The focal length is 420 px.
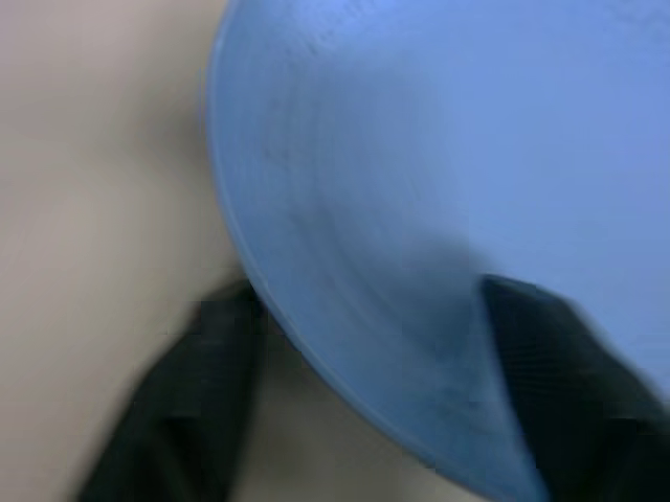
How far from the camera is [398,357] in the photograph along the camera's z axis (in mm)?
97

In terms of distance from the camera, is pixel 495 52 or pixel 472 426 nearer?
pixel 472 426

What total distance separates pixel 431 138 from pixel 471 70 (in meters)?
0.030

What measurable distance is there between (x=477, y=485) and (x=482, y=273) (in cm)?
5.2

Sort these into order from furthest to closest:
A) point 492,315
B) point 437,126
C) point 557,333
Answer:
point 437,126 > point 492,315 > point 557,333

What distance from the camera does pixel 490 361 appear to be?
0.100m

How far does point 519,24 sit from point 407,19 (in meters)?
0.041

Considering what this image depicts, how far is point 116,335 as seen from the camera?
0.093m

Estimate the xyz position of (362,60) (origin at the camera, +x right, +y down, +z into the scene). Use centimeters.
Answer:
(0.8, -5.7, 12.2)

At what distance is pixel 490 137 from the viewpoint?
12.1cm

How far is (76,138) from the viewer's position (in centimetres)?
11.0

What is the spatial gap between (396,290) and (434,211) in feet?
0.081

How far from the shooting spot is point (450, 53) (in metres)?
0.129

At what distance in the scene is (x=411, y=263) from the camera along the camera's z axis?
0.107 m

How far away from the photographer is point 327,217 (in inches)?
4.18

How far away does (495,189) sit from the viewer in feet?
0.381

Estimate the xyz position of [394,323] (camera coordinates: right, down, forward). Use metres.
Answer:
(0.014, 0.017, 0.101)

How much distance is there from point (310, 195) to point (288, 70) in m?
0.037

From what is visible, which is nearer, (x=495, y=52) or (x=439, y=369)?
(x=439, y=369)

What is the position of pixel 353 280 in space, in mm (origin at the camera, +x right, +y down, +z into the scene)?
(4, 7, 102)

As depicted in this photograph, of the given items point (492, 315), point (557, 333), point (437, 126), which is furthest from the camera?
point (437, 126)

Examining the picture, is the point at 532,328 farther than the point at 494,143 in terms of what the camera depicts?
No

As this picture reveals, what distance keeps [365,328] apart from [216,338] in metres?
0.039
